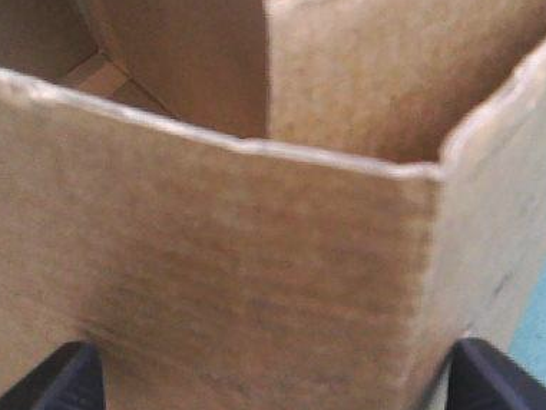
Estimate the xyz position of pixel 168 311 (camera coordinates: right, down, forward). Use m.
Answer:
(-0.016, 0.016, 0.107)

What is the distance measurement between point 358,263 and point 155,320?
0.041 m

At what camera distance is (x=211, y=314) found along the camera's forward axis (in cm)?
10.2

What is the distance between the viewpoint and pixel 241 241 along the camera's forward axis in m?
0.089

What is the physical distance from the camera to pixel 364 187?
75mm

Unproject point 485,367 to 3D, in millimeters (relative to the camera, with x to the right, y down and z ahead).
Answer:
(31, 24, 106)

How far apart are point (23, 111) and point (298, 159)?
0.040 m

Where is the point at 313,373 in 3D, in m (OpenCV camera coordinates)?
(0.006, 0.024, 0.099)

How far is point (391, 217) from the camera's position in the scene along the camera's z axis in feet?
0.249

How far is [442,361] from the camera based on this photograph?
115 millimetres

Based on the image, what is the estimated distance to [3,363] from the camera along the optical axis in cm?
15.6

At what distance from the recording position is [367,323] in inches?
3.47

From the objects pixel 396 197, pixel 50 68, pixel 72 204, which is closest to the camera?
pixel 396 197

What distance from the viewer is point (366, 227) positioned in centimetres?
7.8

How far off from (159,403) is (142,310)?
0.027 meters

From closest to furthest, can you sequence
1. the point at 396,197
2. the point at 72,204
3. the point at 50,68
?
the point at 396,197 < the point at 72,204 < the point at 50,68

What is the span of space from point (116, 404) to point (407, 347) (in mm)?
70

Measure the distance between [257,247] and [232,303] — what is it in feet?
0.043

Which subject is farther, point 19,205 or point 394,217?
point 19,205

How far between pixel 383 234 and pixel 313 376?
31mm

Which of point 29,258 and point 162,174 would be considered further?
point 29,258

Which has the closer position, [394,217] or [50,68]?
[394,217]

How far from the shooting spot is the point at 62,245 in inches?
4.31
